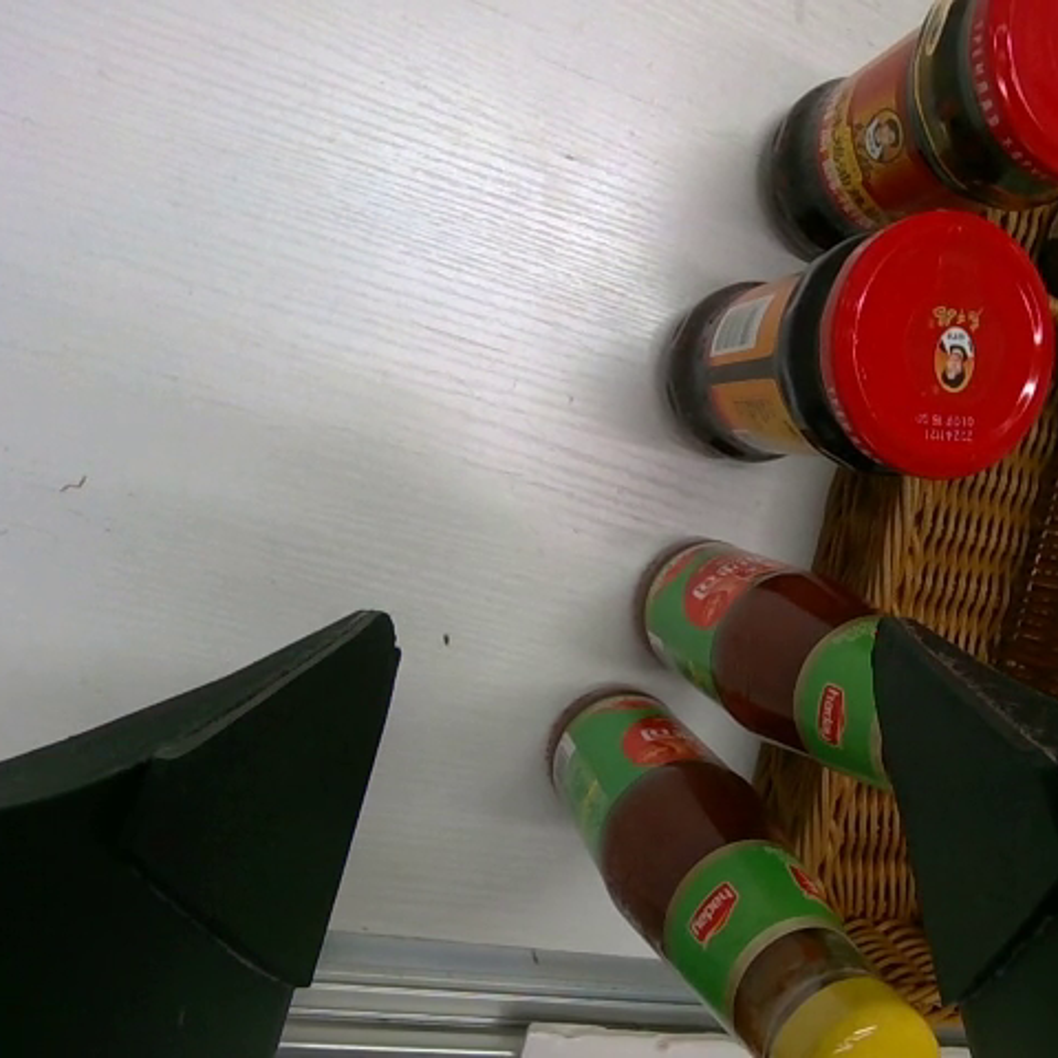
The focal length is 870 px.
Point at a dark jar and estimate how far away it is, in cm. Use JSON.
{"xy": [900, 358], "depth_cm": 20.8}
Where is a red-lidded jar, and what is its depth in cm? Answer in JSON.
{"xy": [1012, 104], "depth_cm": 21.2}
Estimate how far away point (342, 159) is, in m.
0.286
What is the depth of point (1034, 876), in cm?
8.3
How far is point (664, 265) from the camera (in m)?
0.324
